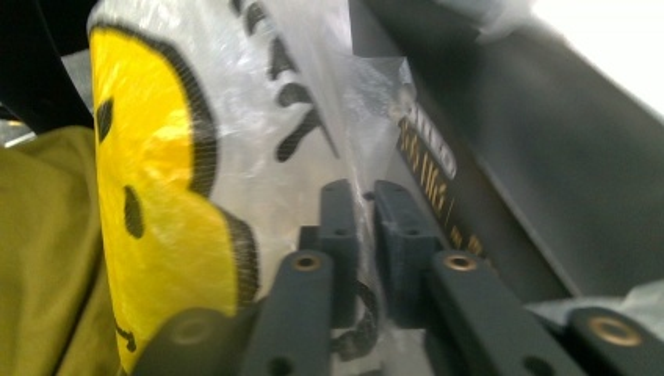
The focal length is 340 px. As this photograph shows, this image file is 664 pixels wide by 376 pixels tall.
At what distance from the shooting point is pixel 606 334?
0.053m

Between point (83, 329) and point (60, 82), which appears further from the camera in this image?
point (60, 82)

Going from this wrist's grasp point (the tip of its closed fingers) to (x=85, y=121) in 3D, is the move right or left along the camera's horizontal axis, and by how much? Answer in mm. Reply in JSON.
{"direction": "left", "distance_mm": 314}

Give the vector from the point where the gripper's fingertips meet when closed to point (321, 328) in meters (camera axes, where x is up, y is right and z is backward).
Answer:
(-0.015, -0.010, 0.061)

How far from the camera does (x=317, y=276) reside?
0.211 ft

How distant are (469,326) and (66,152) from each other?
13.77 inches

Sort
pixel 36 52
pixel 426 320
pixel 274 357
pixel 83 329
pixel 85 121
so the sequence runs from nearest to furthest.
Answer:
1. pixel 274 357
2. pixel 426 320
3. pixel 83 329
4. pixel 36 52
5. pixel 85 121

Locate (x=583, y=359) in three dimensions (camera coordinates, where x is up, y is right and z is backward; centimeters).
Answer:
(-2.6, 3.9, -5.2)

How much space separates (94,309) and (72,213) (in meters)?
0.070

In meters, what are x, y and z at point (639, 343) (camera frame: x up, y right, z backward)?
(-0.024, 0.046, -0.051)

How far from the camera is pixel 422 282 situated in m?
0.074

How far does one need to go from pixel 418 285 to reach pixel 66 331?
0.208 metres

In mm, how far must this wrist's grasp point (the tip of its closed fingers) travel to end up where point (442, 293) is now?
54

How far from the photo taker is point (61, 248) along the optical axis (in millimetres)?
208

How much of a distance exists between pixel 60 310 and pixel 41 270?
0.029 meters

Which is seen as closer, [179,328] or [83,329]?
[179,328]

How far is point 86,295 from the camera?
0.660ft

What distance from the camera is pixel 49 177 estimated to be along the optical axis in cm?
24.3

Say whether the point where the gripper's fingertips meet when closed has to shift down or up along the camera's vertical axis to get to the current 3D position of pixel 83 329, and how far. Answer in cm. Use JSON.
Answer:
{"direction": "down", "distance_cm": 7.4}

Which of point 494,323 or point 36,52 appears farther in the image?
point 36,52

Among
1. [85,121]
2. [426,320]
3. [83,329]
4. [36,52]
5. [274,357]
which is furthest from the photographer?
[85,121]

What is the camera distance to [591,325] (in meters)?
0.055

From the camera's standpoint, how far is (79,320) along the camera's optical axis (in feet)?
0.637

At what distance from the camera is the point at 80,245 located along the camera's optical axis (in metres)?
0.212

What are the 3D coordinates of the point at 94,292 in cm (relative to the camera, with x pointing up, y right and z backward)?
(-6.3, -14.2, -20.3)

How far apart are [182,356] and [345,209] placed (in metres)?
0.052
